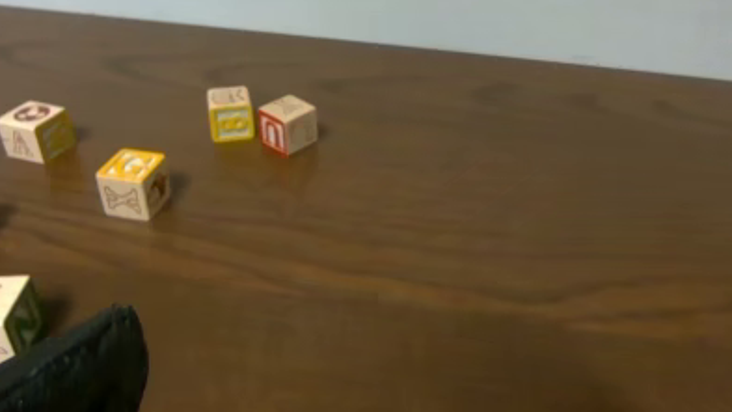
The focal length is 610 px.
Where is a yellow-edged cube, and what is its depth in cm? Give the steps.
Pixel: (133, 174)
Endpoints: (134, 150), (134, 219)
Size in the image = 219 - 150 = 69 px
Physical size ~ 4.2 cm
Distance = focal length * physical size / size in the image = 610 * 4.2 / 69 = 37.1 cm
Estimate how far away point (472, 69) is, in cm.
58.6
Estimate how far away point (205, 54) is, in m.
0.57
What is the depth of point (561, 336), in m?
0.32
